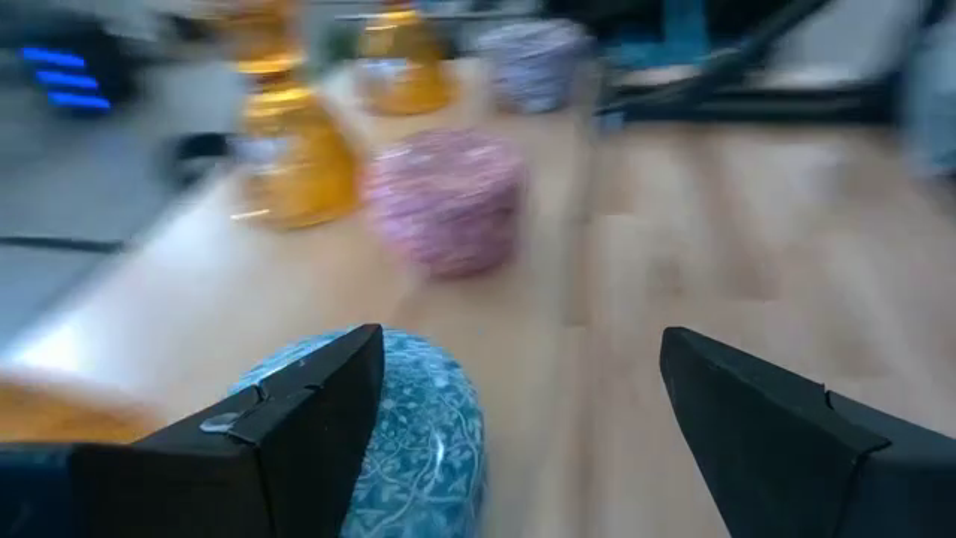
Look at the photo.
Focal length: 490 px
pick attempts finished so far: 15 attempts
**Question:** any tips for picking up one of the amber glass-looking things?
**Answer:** grip it gently and keep it upright, since it looks like it could break or tip over.

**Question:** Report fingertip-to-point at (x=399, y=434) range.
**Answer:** 32 mm

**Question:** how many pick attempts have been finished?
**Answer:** 15 attempts

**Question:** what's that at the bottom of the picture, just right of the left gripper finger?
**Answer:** it's a rounded blue object with a pale swirly pattern, partly hidden by the finger.

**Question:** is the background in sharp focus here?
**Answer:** no, the background is pretty blurry.

